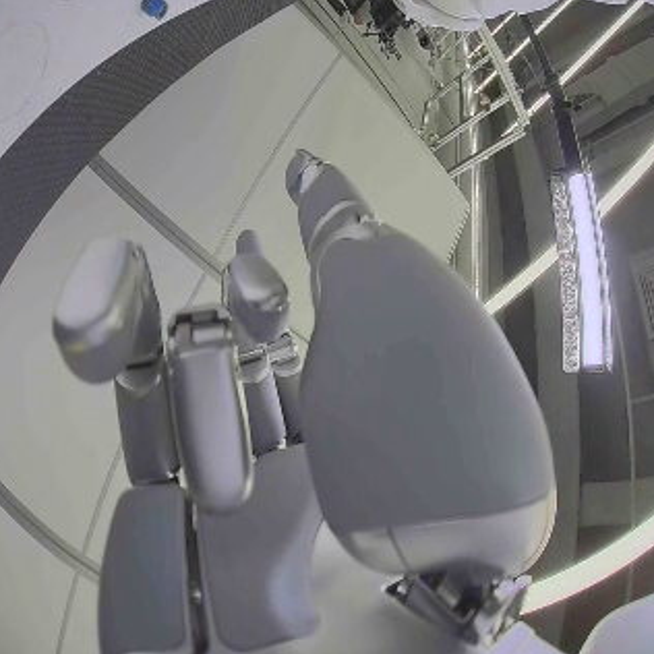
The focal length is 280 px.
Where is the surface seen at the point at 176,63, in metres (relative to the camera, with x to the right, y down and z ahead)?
(-0.226, -0.298, 0.299)

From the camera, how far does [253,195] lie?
102.5cm

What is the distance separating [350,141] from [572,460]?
2.22 meters

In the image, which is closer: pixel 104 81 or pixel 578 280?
pixel 104 81

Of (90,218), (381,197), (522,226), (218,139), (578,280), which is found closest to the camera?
(578,280)

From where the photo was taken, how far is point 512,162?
248.4cm

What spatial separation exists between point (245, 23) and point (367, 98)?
0.88 metres

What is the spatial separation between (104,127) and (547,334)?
2.64 meters

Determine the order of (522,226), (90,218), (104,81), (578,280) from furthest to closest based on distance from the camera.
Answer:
(522,226) → (90,218) → (578,280) → (104,81)

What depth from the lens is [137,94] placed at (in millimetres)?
265

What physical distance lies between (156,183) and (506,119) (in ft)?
11.37

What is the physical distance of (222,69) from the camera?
84.1cm

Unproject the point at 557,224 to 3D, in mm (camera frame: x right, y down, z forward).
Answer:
(522, -167, 484)

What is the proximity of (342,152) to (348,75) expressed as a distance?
0.30 metres

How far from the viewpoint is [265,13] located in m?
0.43

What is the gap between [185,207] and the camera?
87.8 cm

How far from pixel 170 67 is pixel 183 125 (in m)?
0.66

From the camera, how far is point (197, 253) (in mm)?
930

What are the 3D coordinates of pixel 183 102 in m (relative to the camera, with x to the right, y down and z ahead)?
(-0.533, -0.630, 0.801)

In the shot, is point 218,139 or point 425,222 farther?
point 425,222

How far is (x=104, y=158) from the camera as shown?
691mm

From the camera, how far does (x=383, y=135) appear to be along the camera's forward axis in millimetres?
1172

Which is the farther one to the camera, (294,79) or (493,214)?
(493,214)
